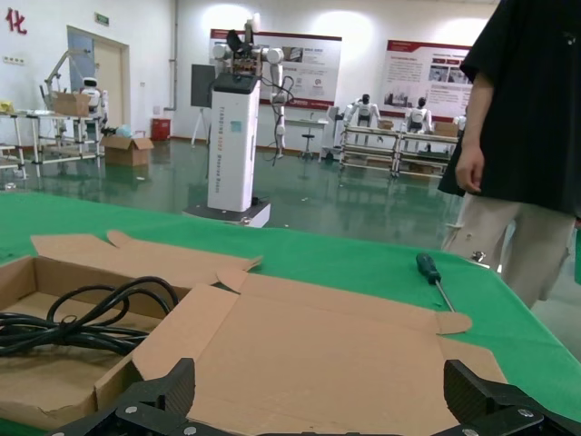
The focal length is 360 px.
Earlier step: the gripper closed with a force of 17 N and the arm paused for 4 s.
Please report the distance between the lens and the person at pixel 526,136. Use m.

Roughly 0.97 m.

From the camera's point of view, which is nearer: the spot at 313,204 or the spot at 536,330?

The spot at 536,330.

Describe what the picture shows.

An open cardboard box holding a coiled black cable lies on a green-covered table beside a screwdriver, with a person standing nearby and robots in the room behind.

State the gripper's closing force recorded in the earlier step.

17 N

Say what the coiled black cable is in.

An open cardboard box

